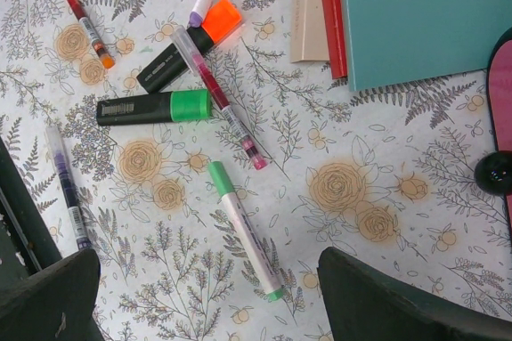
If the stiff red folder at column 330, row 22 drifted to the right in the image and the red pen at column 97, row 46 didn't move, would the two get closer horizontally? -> No
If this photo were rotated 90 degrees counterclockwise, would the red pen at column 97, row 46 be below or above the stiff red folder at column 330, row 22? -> Below
